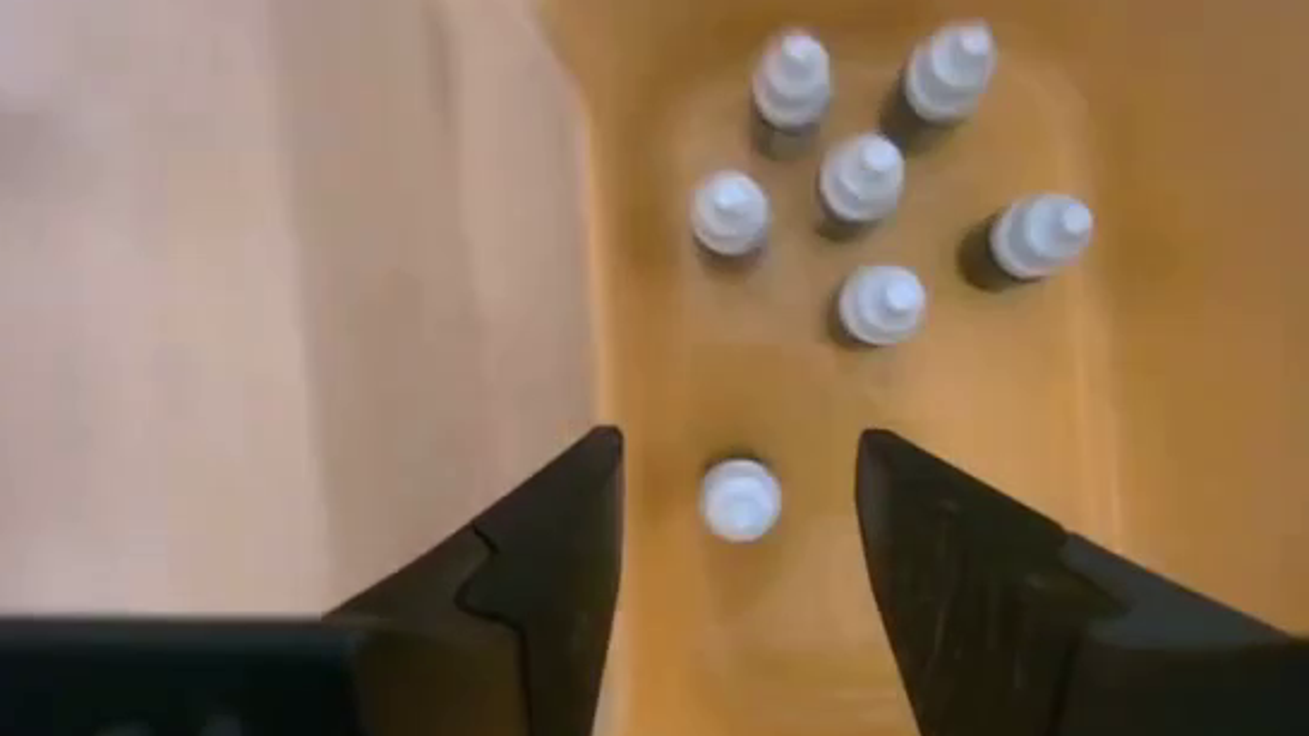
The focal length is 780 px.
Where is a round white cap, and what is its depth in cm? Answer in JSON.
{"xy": [739, 497], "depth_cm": 16.3}
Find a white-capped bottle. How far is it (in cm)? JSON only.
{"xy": [950, 65], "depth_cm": 16.4}
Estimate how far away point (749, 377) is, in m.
0.203
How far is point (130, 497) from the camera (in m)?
0.218
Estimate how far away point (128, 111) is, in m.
0.223
